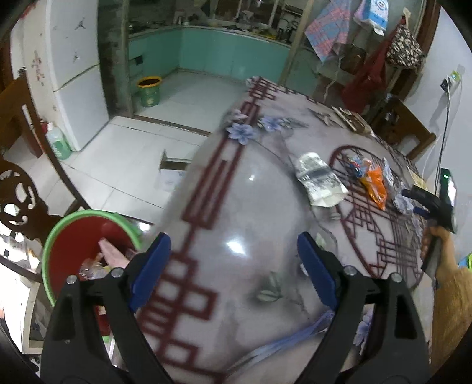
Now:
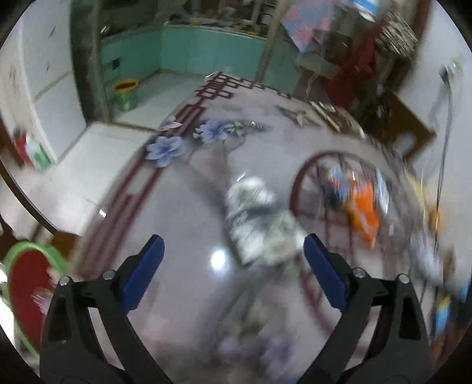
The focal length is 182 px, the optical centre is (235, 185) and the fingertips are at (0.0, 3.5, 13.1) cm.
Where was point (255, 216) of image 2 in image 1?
[316, 174]
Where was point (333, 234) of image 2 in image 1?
[356, 199]
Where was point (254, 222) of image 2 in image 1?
[315, 178]
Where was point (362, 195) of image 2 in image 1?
[375, 172]
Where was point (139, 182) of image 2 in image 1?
[229, 152]
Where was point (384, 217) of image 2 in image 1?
[390, 189]
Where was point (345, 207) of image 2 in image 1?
[363, 180]
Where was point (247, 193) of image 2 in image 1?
[311, 161]
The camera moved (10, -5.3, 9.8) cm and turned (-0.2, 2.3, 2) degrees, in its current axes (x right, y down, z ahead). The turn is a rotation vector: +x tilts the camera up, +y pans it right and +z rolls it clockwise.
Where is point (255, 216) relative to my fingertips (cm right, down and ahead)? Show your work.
Same point in image 1: (316, 174)
Lens distortion: too large to triangulate
Depth: about 18.7 cm
Right of the camera = (x - centre x) * depth / focal length = (255 - 235) * 18.7 / 182 = 2.1 cm
Down from the camera = (y - centre y) * depth / focal length = (216 - 185) * 18.7 / 182 = 3.2 cm
Offset = (right, down, depth) - fingertips = (2.1, 3.2, 18.7) - (0.0, 3.5, 13.1) = (2.1, -0.3, 5.6) cm
If I closed now, would that point be between the fingertips? no
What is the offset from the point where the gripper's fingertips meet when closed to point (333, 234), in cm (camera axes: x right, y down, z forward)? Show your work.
Same point in image 1: (356, 199)
Lens distortion: too large to triangulate
Depth: about 22.9 cm
Right of the camera: about 14.3 cm
Down from the camera: about 7.1 cm
Offset = (right, down, depth) - fingertips = (14.3, 7.1, 22.9) - (0.0, 3.5, 13.1) = (14.3, 3.6, 9.8) cm
If I closed now, would that point be between the fingertips? no
